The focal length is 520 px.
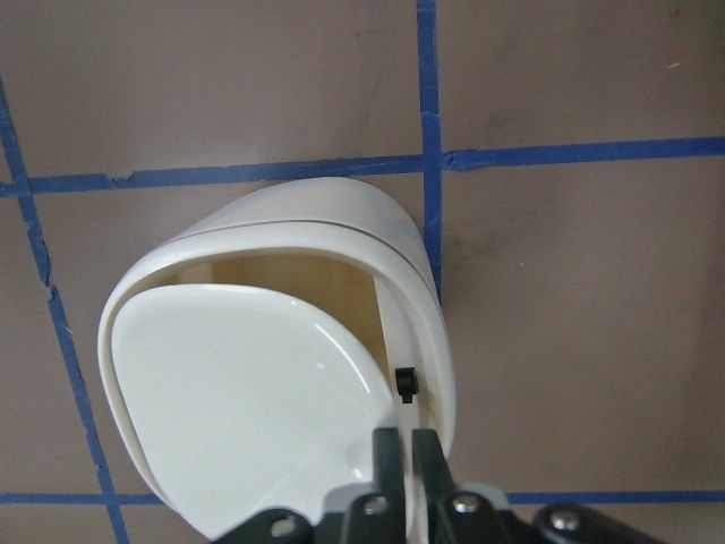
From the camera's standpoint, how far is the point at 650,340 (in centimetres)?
32.1

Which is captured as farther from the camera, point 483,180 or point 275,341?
point 483,180

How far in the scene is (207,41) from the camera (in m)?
0.276

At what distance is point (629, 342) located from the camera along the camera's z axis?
1.059 ft

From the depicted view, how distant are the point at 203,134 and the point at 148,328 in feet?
0.509

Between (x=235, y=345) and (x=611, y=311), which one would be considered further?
(x=611, y=311)

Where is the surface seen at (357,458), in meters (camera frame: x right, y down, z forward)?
(-0.004, 0.065, 0.178)

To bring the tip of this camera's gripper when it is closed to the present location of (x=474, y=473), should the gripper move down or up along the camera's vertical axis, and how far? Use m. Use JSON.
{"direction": "down", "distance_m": 0.083}

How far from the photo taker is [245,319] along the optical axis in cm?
16.4

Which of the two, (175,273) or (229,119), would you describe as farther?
(229,119)

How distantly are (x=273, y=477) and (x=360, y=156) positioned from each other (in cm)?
17.5

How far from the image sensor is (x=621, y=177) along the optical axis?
28.8 cm

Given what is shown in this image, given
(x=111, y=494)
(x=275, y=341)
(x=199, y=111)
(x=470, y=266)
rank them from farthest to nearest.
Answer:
(x=111, y=494)
(x=470, y=266)
(x=199, y=111)
(x=275, y=341)

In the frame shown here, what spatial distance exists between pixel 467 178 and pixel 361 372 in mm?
163

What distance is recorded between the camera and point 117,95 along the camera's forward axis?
289 millimetres

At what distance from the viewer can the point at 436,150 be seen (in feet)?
0.947

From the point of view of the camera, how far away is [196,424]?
18.6 cm

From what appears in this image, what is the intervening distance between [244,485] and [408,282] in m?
0.098

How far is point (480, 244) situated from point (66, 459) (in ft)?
1.097

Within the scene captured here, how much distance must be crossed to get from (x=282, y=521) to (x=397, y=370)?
0.276 feet

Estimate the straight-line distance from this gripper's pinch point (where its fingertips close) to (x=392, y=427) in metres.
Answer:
0.013

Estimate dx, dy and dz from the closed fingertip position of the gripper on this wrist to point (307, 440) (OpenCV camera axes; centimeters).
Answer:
(-3.2, -0.1, 1.9)

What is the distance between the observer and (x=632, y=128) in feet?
0.914

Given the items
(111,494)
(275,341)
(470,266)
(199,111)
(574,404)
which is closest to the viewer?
(275,341)

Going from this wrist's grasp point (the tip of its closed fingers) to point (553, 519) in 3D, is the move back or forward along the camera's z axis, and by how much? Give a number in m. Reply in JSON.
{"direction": "back", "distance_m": 0.054}

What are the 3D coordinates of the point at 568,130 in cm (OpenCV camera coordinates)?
(10.7, -7.4, 28.1)

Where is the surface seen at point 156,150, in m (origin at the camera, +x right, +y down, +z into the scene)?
(-0.121, -0.067, 0.298)
